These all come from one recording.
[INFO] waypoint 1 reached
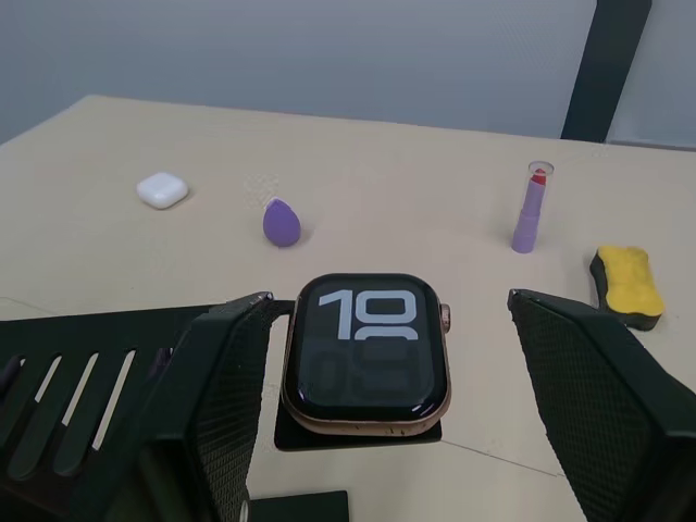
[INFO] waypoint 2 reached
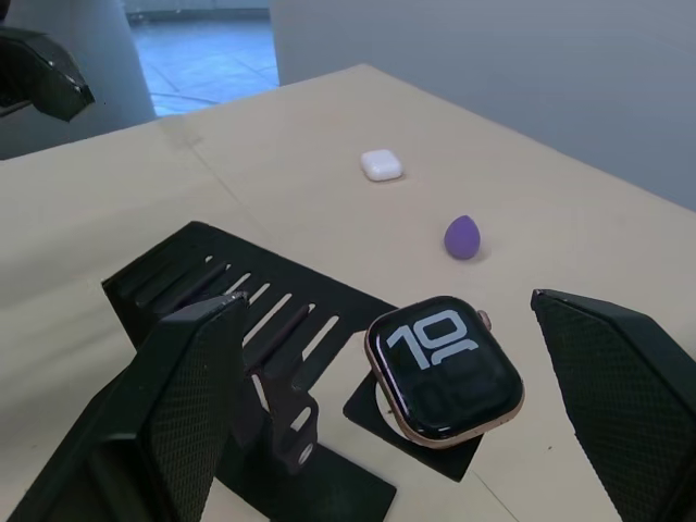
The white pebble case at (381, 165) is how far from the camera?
0.530 m from the camera.
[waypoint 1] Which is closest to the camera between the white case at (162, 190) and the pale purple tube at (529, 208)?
The pale purple tube, it seems.
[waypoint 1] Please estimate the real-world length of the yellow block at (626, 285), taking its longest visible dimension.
I'd put the yellow block at (626, 285) at 0.071 m.
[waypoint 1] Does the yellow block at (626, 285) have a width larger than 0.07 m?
no
